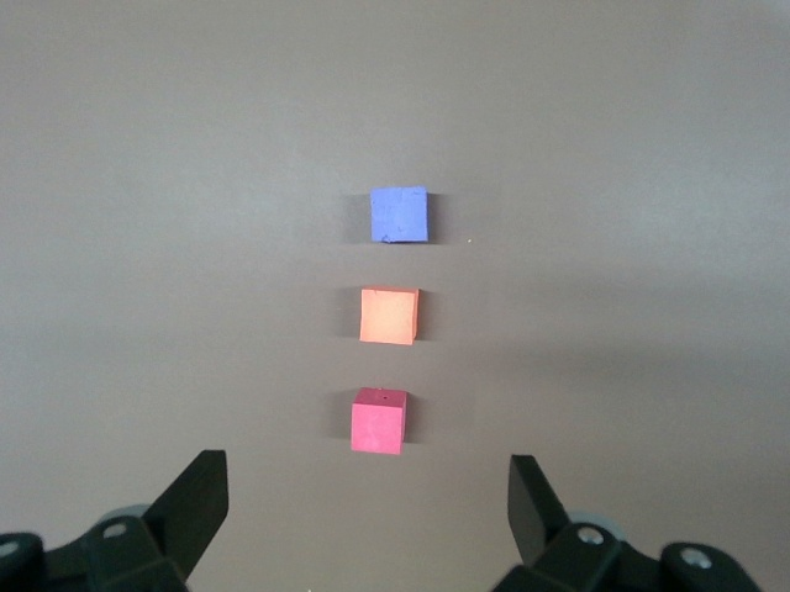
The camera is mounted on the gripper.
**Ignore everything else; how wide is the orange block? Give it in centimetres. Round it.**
7 centimetres

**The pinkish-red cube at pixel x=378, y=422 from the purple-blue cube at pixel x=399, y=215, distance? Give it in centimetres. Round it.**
24 centimetres

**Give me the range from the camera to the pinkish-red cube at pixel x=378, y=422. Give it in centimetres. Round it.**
57 centimetres

